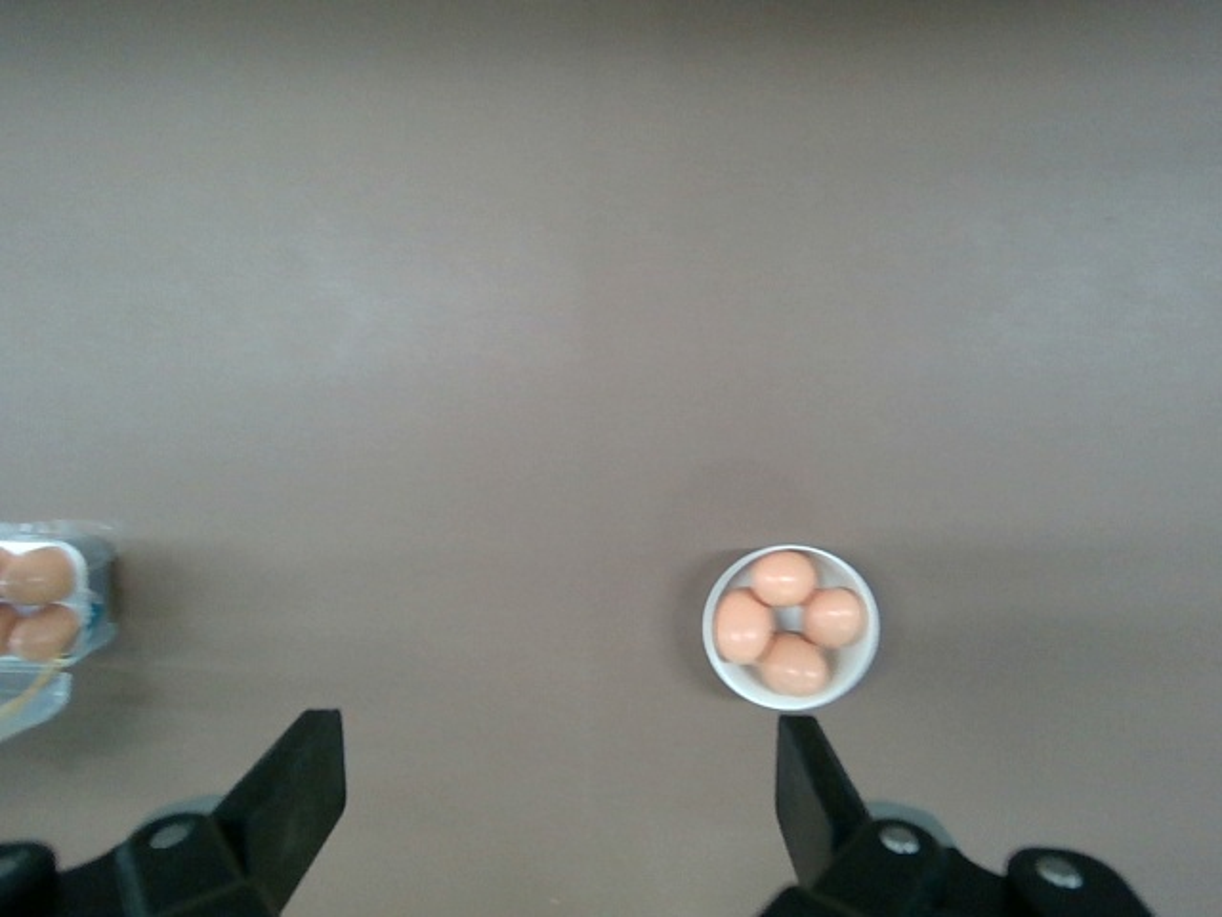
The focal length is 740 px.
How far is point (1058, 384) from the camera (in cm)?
53.4
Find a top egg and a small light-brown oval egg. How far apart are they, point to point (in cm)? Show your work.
Top egg: at (783, 574), depth ≈ 51.5 cm
Small light-brown oval egg: at (41, 639), depth ≈ 54.2 cm
Difference across the image ≈ 54.5 cm
Depth difference = 54.2 - 51.5 = 2.7 cm
Distance = √(difference across the image² + depth difference²) = √(54.5² + 2.7²) = 54.6 cm
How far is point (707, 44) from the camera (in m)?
0.526
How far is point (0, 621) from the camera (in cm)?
54.6
